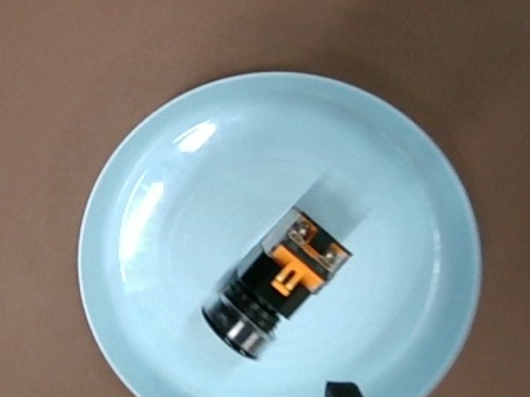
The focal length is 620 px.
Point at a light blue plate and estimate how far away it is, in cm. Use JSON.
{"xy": [216, 165], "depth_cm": 29.7}
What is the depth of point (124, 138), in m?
0.305
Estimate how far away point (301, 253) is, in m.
0.267
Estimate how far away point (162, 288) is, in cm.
31.1
